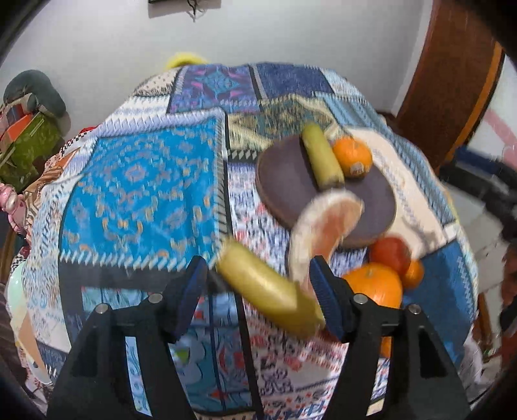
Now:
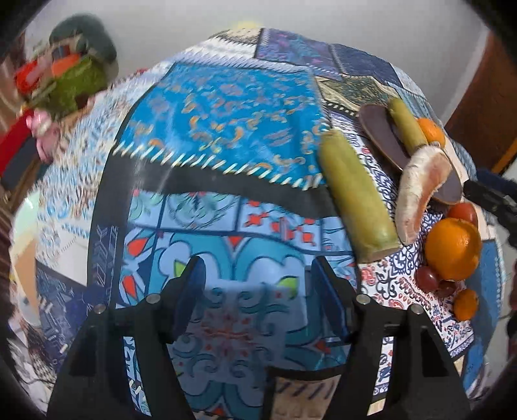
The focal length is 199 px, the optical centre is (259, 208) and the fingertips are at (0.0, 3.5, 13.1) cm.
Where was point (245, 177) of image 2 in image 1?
[148, 269]
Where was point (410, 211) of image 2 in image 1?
[297, 277]
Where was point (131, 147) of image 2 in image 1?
[69, 254]
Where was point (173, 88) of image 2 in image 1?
[88, 189]
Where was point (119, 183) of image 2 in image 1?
[70, 283]
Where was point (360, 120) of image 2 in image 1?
[257, 172]
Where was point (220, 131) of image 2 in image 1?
[126, 228]
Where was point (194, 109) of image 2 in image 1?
[104, 211]
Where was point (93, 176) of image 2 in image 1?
[53, 278]
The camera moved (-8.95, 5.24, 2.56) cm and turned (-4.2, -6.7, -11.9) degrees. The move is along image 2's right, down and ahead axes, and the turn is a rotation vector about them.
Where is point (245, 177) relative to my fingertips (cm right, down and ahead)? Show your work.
In image 1: (148, 269)
Lens distortion: too large to triangulate
Depth by eye ≈ 16.2 cm
Right of the camera = (x - centre x) * depth / focal length = (245 - 259) * 16.2 / 199 = -1.1 cm
Down from the camera = (y - centre y) * depth / focal length = (177 - 208) * 16.2 / 199 = -2.5 cm
Offset = (right, down, depth) - fingertips = (-1.1, -2.5, 16.2) - (0.0, 3.5, 13.1) = (-1.1, -6.0, 3.1) cm
Between the fingers? no
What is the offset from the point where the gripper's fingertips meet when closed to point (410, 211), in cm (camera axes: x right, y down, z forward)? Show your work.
In image 1: (297, 277)
Lens distortion: too large to triangulate
Depth by eye ≈ 14.0 cm
Right of the camera ≈ 13.4 cm
Down from the camera ≈ 0.2 cm
Offset = (right, down, depth) - fingertips = (13.4, 0.2, 14.0) - (0.0, 3.5, 13.1) = (13.4, -3.3, 0.9) cm
Between the fingers? no
